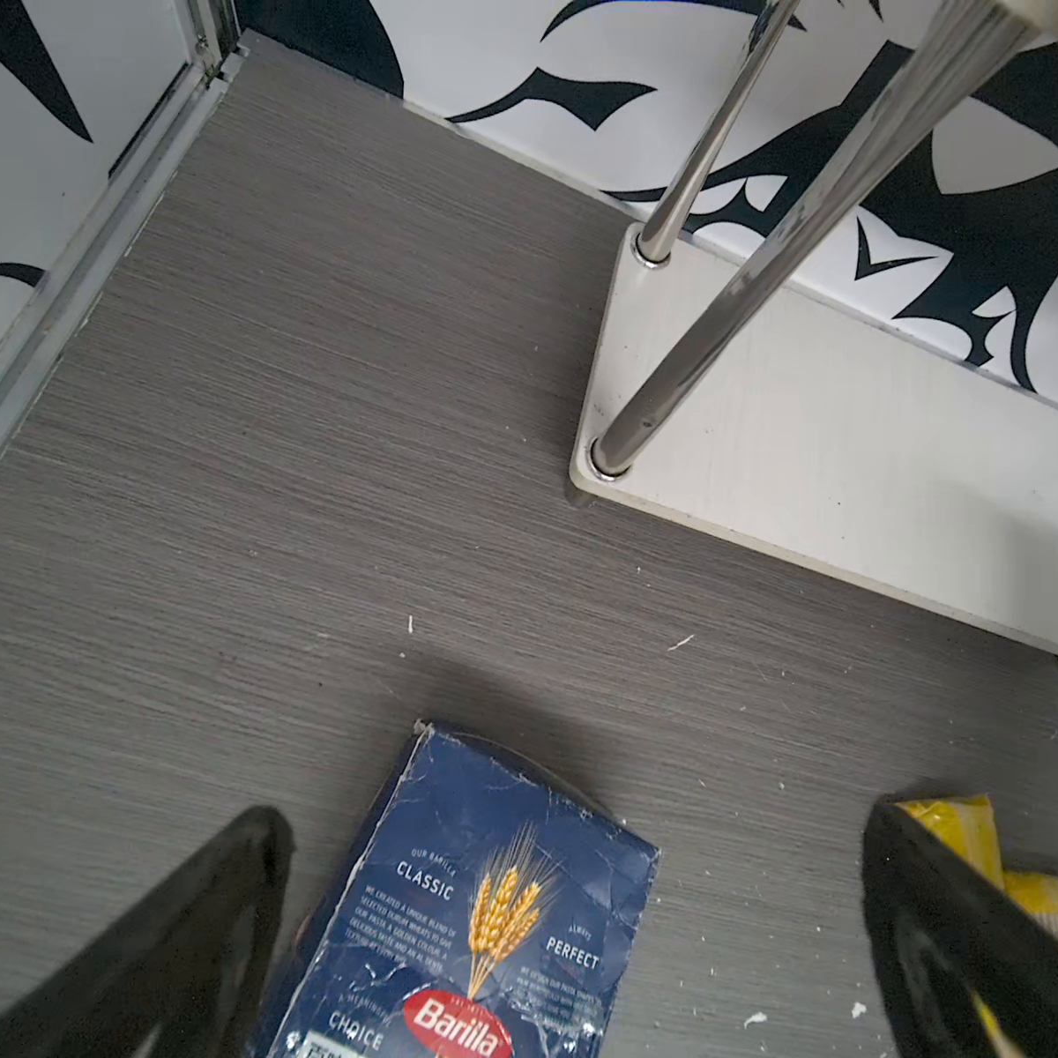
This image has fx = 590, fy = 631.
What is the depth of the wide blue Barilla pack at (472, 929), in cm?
27.6
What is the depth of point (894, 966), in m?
0.080
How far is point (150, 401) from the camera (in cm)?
36.7
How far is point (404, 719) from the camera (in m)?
0.354
